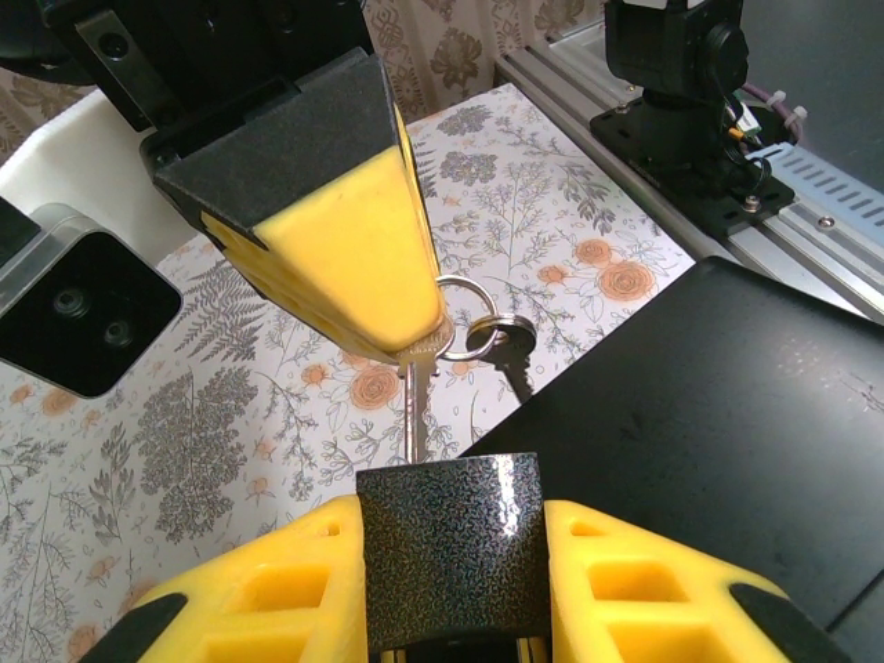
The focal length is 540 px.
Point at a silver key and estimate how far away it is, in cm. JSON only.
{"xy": [517, 341], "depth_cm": 12.6}
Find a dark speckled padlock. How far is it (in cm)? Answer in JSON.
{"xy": [456, 528], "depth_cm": 8.4}
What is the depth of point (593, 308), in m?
0.394
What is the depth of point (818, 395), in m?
0.115
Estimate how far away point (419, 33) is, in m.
0.622
